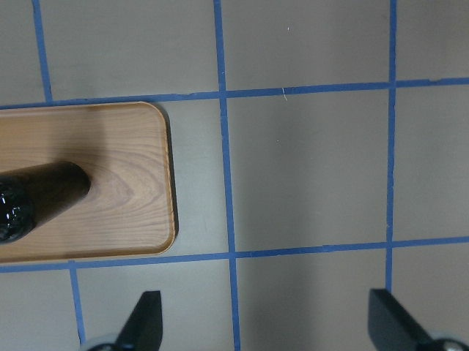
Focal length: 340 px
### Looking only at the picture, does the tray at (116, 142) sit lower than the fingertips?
No.

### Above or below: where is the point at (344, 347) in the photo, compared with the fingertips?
In the photo, the point at (344, 347) is below the fingertips.

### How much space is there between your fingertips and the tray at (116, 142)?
About 388mm from the tray.

